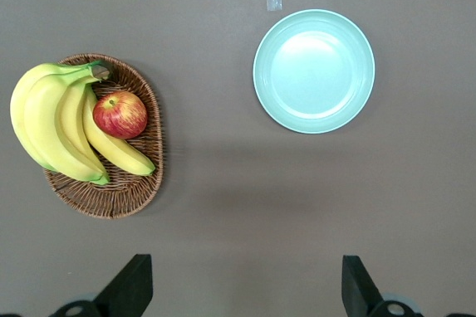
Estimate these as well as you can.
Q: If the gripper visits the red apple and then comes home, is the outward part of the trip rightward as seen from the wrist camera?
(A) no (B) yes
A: A
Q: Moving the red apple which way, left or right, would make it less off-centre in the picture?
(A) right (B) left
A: A
